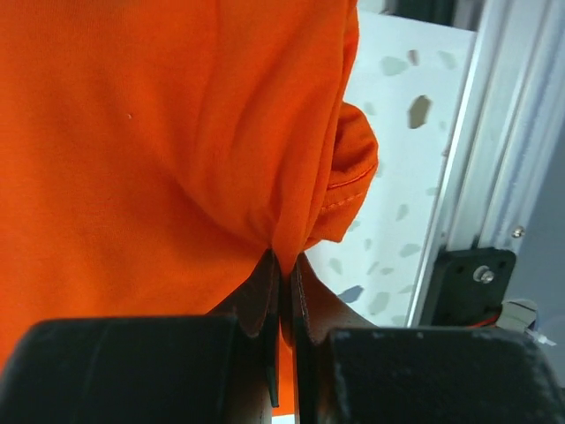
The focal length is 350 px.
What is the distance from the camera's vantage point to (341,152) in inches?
5.43

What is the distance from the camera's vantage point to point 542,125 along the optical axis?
0.232 metres

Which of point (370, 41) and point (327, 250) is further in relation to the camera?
point (327, 250)

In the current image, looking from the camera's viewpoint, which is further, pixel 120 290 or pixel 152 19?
pixel 120 290

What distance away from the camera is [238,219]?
0.466 feet

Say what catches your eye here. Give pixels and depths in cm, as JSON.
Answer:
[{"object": "aluminium rail", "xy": [477, 176], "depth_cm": 23.0}]

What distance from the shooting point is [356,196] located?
0.474 feet

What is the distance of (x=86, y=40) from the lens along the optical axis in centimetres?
13.0

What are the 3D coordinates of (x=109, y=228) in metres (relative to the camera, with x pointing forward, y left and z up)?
(0.153, 0.080, -0.005)

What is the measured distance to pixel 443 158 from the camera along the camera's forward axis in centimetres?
22.0

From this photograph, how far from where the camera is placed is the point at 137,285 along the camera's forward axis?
6.37 inches

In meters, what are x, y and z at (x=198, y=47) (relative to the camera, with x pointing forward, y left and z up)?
(0.137, 0.036, 0.068)

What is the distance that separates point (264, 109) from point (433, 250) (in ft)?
0.564

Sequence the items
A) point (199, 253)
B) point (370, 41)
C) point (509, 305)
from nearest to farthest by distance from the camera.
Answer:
point (199, 253) → point (370, 41) → point (509, 305)

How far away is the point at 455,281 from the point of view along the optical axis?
0.255m

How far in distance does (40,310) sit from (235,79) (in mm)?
138

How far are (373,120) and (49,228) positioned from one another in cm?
16.9

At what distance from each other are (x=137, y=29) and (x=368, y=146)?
4.00 inches
